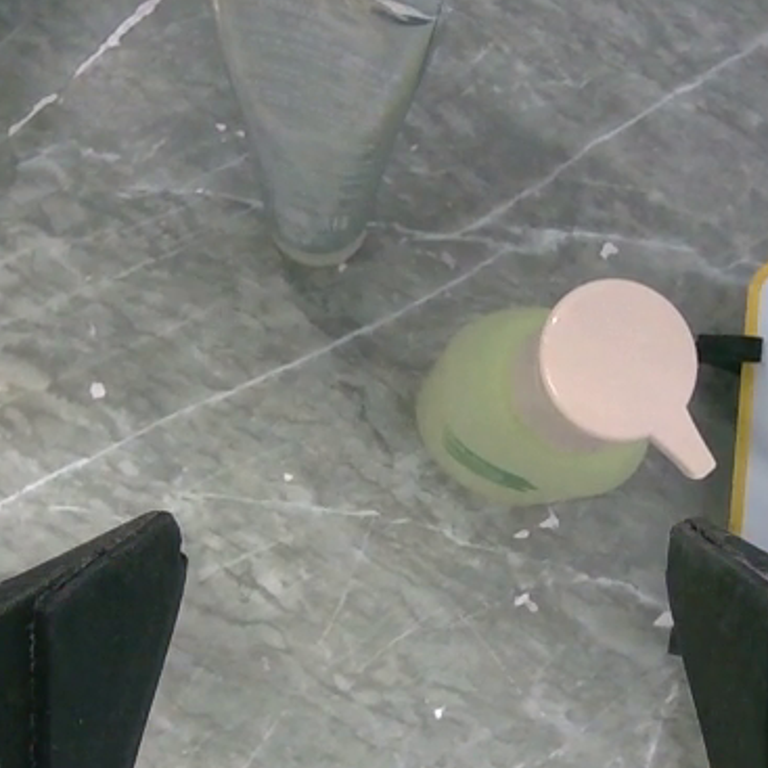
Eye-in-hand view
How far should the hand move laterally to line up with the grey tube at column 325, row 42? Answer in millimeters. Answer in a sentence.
Centering the tool tip on the grey tube at column 325, row 42 calls for a sideways translation of 37 mm to the left.
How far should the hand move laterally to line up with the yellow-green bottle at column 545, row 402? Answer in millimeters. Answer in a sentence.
Centering the tool tip on the yellow-green bottle at column 545, row 402 calls for a sideways translation of 29 mm to the right.
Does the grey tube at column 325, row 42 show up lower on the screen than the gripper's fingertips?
No.
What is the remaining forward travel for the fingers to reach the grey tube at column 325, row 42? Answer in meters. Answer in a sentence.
Measured along the approach axis, the fingertips are short of the grey tube at column 325, row 42 by 0.169 m.
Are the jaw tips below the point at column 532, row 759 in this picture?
No.
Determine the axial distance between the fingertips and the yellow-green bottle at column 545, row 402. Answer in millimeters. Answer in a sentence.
The forward offset of the yellow-green bottle at column 545, row 402 from the gripper's fingertips along the gripper's pointing direction is 78 mm.
